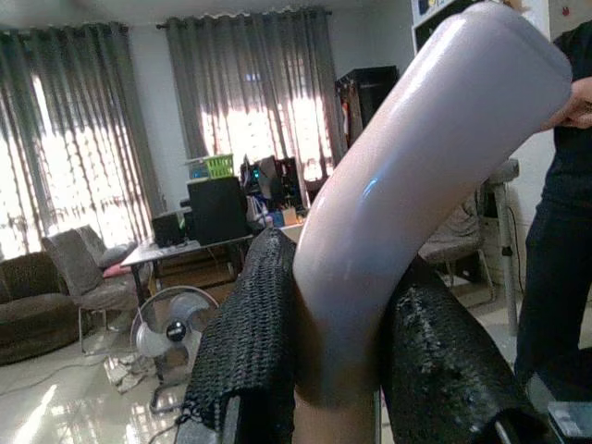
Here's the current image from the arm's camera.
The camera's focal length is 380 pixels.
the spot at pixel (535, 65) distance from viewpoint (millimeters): 64
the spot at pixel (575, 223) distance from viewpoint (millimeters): 953
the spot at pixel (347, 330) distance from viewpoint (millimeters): 72
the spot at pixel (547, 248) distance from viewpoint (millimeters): 1017
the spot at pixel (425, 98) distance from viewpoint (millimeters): 66
